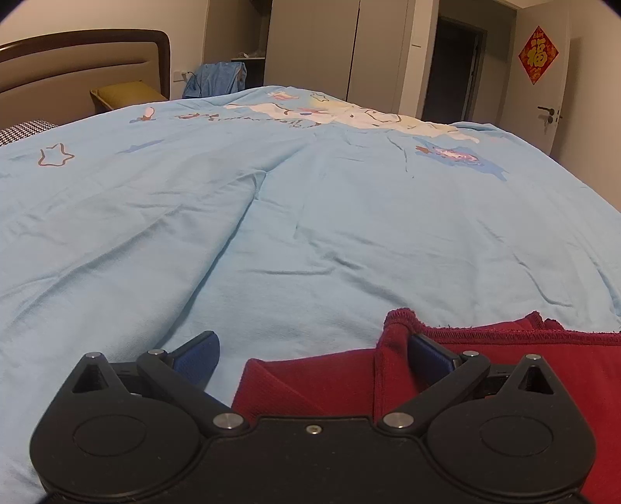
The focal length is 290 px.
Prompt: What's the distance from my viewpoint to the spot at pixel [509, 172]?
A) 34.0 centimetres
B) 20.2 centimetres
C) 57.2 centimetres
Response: C

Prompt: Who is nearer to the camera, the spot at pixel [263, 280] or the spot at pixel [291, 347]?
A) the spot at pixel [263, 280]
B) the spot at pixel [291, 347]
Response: B

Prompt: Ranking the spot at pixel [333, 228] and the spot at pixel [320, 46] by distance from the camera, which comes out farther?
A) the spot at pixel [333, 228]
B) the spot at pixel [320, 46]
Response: B

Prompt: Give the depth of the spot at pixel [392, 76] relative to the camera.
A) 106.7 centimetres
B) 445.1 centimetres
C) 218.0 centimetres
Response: C

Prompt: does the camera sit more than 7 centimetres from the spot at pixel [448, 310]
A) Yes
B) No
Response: A

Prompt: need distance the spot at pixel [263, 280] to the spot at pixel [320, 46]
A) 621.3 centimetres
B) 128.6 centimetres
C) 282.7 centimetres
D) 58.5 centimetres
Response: C

